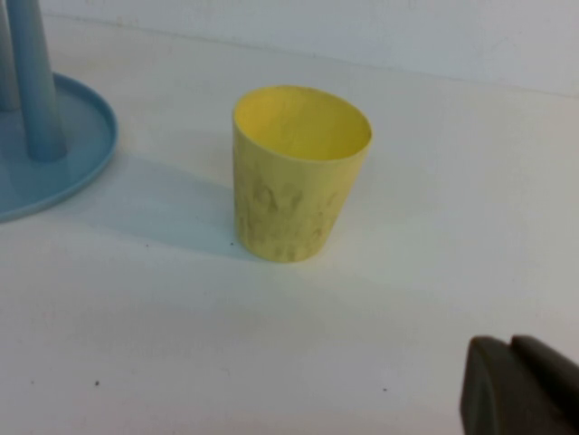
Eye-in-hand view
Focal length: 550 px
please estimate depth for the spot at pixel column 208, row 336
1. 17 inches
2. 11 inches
2

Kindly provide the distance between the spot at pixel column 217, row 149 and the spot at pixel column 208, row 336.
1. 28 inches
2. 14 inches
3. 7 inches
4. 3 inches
3

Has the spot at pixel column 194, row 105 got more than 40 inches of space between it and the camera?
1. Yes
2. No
2

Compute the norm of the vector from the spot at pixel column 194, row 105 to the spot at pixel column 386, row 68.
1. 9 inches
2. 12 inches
1

